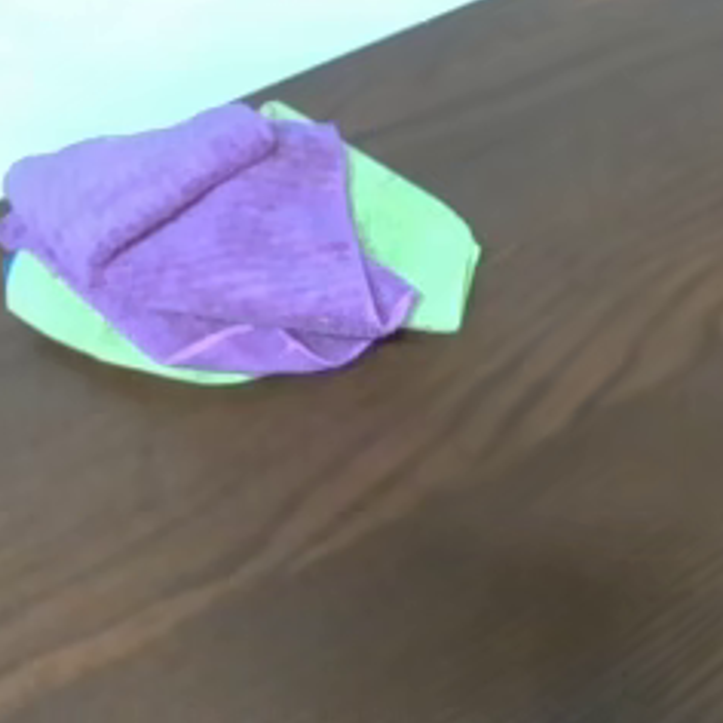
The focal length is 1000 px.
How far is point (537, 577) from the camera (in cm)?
39.2
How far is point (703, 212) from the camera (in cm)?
50.9
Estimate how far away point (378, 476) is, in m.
0.434
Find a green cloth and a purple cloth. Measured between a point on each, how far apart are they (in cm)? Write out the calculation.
Green cloth: at (415, 234), depth: about 48.5 cm
Purple cloth: at (185, 219), depth: about 45.3 cm
Gap across the image: about 10.5 cm
Depth gap = 48.5 - 45.3 = 3.2 cm
Distance = sqrt(gap across the image^2 + depth gap^2) = sqrt(10.5^2 + 3.2^2) = 11.0 cm
